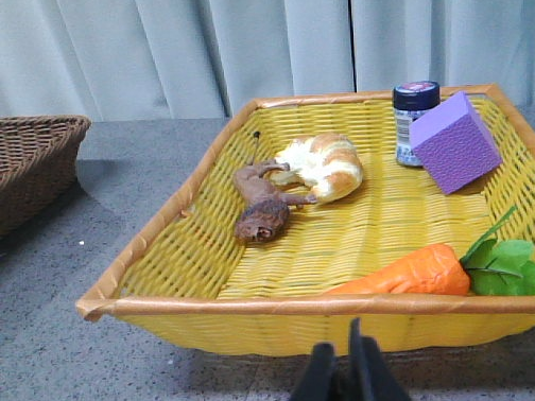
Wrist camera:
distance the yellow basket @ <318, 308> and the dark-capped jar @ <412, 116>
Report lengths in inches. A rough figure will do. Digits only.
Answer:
12
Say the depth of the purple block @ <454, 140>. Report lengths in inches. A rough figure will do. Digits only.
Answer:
18
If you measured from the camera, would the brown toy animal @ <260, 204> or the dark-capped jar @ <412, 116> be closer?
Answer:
brown toy animal
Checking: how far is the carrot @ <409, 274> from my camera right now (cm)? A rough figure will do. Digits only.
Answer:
32
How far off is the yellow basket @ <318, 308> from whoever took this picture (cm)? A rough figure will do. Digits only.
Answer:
27
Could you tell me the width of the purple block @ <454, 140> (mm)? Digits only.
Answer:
63
